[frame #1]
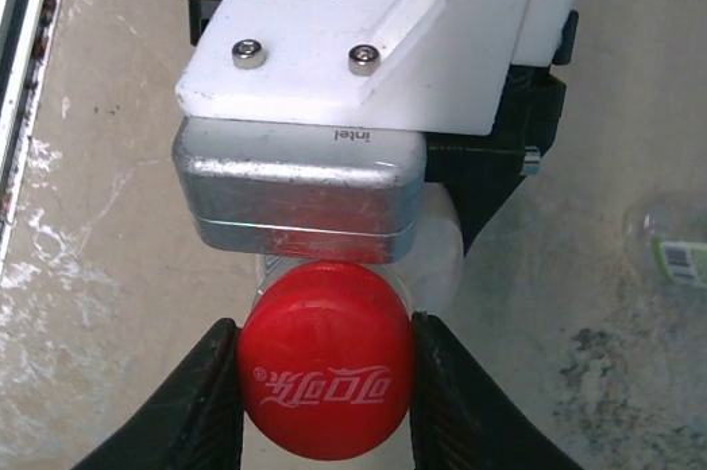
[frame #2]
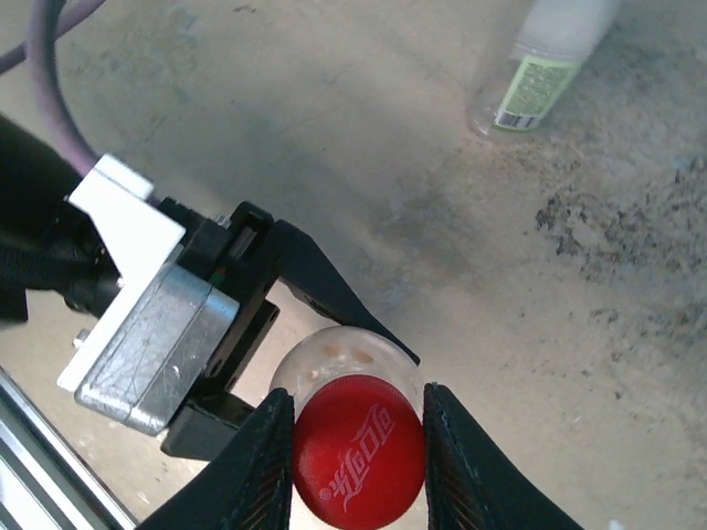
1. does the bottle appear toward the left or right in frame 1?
Right
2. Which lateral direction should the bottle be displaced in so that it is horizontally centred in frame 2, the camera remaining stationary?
Left
